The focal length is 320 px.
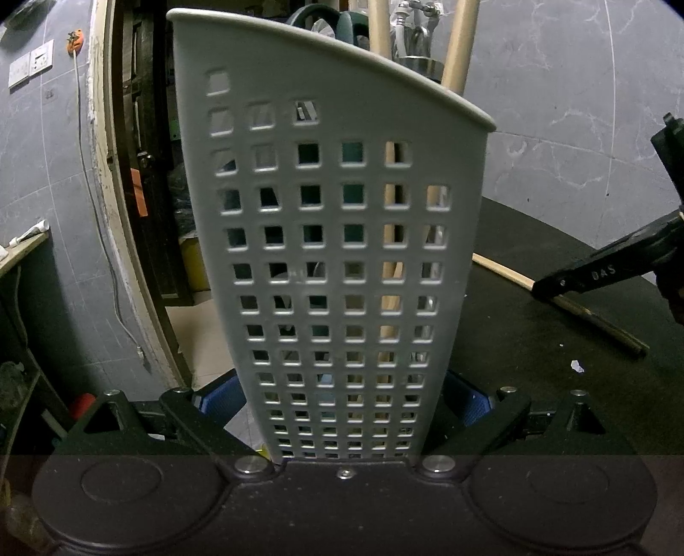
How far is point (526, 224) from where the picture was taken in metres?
0.447

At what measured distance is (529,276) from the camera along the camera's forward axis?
296 mm

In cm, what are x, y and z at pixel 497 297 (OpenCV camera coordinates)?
(13.7, 0.3, 26.1)

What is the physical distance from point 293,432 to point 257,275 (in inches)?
2.64

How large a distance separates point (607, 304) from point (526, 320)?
121 millimetres

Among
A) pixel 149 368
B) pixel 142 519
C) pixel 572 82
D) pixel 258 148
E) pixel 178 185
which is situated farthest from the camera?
pixel 178 185

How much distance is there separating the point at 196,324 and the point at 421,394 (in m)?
1.582

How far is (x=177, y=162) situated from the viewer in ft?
5.388

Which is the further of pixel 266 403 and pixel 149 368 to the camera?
pixel 149 368

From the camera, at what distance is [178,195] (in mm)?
1507

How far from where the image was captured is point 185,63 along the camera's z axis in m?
0.050

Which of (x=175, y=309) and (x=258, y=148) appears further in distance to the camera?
(x=175, y=309)

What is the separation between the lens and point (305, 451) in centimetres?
11.9

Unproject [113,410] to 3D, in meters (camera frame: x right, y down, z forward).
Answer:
(-0.068, 0.034, 0.071)

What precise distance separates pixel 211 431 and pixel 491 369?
0.175m

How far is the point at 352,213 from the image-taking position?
70mm

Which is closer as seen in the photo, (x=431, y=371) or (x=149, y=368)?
(x=431, y=371)

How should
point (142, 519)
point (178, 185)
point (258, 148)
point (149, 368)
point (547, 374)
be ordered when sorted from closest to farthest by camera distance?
point (142, 519)
point (258, 148)
point (547, 374)
point (149, 368)
point (178, 185)

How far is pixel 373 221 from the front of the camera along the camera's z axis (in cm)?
7.0

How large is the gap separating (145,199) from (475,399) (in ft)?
5.519

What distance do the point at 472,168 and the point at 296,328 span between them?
6.1 centimetres

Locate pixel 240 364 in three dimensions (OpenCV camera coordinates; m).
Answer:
(-0.032, 0.022, 0.095)

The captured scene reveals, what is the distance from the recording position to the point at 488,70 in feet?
1.551
